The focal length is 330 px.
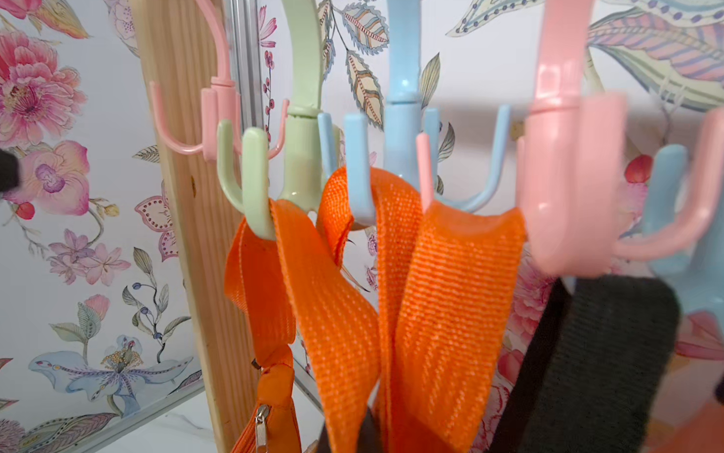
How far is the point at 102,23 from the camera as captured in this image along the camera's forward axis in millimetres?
419

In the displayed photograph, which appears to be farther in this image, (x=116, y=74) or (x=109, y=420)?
(x=109, y=420)

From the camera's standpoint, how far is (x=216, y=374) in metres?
0.252

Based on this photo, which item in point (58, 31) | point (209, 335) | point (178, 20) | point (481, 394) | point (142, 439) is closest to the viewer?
point (481, 394)

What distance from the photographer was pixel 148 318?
55.3cm

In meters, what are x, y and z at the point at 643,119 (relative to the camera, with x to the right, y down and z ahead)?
(0.201, -0.071, 0.249)

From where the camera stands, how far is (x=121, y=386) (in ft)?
1.809

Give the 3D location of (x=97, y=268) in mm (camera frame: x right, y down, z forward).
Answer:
(-404, 60, 485)

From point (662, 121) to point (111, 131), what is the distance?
602mm

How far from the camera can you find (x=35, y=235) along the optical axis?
42.5 cm

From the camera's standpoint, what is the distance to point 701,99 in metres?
0.228

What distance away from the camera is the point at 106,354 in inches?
20.63

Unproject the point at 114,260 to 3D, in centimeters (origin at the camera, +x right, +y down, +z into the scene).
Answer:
(-38.6, 4.9, 49.7)

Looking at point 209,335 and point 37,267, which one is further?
point 37,267

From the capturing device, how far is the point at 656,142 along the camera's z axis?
24.6cm

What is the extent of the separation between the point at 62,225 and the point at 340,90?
16.65 inches

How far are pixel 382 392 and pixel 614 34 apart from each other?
0.973 feet

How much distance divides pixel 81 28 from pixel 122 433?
0.553 meters

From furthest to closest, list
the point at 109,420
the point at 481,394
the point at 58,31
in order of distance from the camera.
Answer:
the point at 109,420, the point at 58,31, the point at 481,394

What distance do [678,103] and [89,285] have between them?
0.695 m

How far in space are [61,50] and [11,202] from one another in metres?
0.190

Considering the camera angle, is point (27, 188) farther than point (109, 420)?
No

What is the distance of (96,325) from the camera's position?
503 mm
